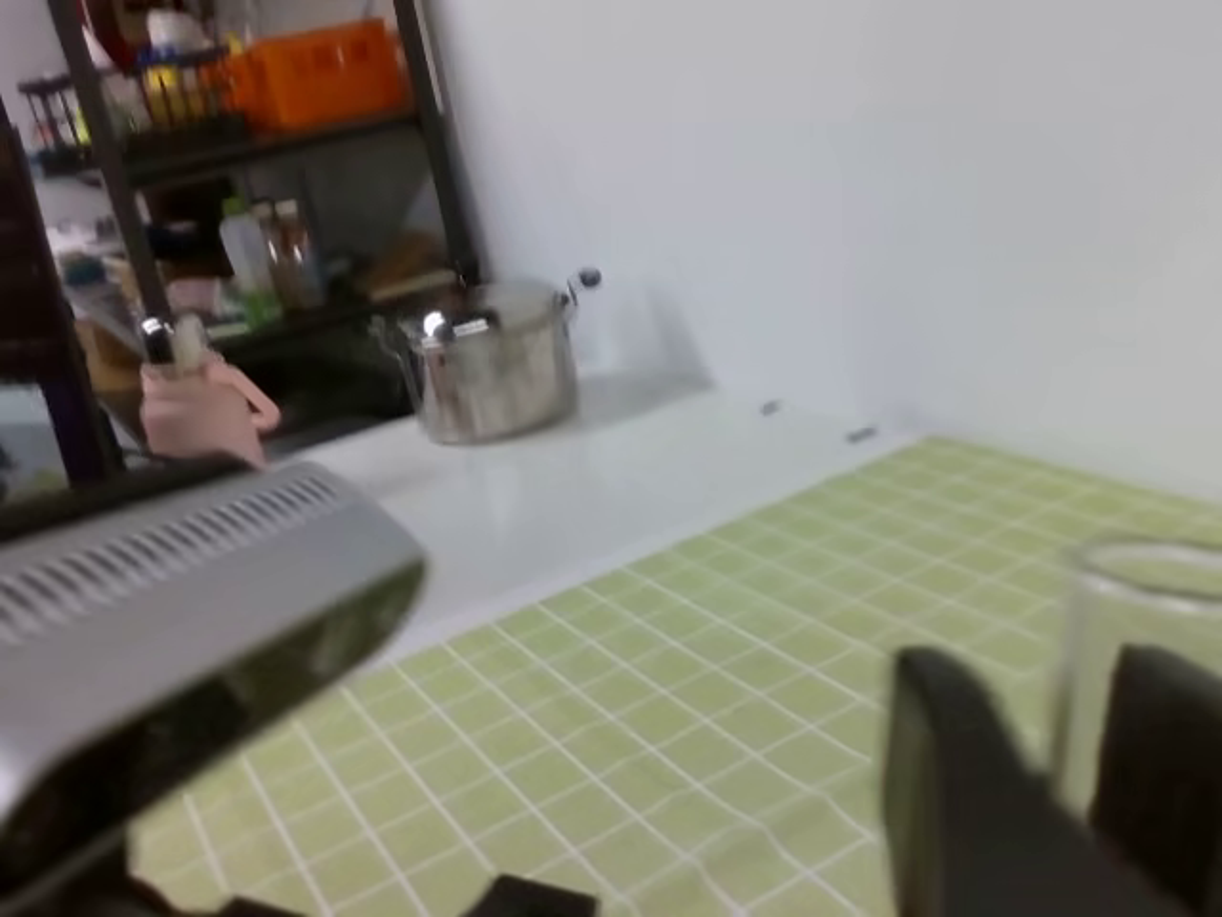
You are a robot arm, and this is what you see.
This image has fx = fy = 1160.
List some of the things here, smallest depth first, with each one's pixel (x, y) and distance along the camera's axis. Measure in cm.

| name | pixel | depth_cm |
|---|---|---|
| green cutting mat | [694, 726] | 68.3 |
| pink bottle | [214, 407] | 119.6 |
| stainless steel pot | [495, 362] | 136.3 |
| black metal shelf | [210, 161] | 169.6 |
| clear plastic bottle | [243, 237] | 178.7 |
| orange plastic crate | [300, 81] | 179.8 |
| clear plastic bottle | [264, 211] | 181.6 |
| clear plastic bottle | [302, 281] | 185.8 |
| black metal shelf | [105, 306] | 231.3 |

